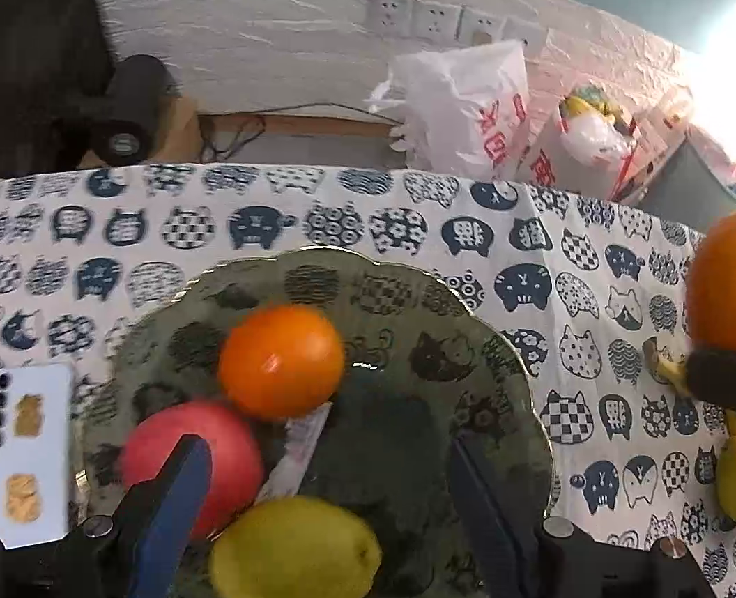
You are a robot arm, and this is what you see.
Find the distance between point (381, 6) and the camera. approx. 63.5cm
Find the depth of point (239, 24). approx. 65.3cm
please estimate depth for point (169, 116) approx. 73.0cm
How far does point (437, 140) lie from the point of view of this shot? approx. 68.9cm
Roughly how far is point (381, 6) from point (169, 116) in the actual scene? approx. 45.7cm
